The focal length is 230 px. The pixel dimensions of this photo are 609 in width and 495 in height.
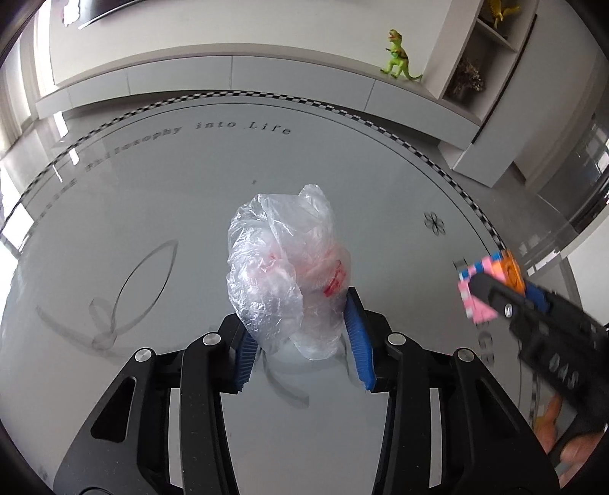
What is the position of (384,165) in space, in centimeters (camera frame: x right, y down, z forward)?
(10.1, -10.1, 28.2)

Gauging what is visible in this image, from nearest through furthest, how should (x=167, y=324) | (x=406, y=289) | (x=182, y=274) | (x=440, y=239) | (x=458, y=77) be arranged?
(x=167, y=324) → (x=182, y=274) → (x=406, y=289) → (x=440, y=239) → (x=458, y=77)

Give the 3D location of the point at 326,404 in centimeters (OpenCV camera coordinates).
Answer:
(1.3, 10.1, 12.5)

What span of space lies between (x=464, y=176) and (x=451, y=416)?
1.494 meters

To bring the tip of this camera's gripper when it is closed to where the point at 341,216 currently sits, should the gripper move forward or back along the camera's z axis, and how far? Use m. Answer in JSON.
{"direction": "forward", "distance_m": 0.086}

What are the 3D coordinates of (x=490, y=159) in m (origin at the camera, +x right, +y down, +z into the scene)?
(1.037, -0.476, 0.963)

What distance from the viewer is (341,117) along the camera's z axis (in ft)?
1.121

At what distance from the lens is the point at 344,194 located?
23.5 centimetres

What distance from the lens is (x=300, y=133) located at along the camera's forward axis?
0.288 meters

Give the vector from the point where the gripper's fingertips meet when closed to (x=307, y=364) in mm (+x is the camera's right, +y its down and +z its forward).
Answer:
(1, 43, 8)

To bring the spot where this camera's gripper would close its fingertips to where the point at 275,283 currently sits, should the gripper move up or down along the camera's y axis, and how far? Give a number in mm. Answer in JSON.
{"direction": "up", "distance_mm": 20}

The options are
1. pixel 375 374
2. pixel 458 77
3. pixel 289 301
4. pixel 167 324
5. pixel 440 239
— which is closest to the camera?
pixel 375 374

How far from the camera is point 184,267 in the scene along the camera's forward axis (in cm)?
15.8

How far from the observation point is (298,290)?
0.285 ft

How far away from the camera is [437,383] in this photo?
6.1cm

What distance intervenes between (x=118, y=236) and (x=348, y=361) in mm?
211

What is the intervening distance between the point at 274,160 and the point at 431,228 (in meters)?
0.188

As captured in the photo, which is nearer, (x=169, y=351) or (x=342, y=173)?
(x=169, y=351)

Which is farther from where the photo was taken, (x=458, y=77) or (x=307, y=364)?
(x=458, y=77)

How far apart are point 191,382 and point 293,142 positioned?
0.897 ft

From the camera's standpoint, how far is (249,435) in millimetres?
105

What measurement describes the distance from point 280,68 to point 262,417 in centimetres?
110.7

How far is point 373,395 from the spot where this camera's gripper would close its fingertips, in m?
0.082

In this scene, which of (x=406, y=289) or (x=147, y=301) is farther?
(x=406, y=289)

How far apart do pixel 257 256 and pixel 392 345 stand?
0.061 m

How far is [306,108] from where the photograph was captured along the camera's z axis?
1.106ft

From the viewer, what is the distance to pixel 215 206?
19.5 centimetres
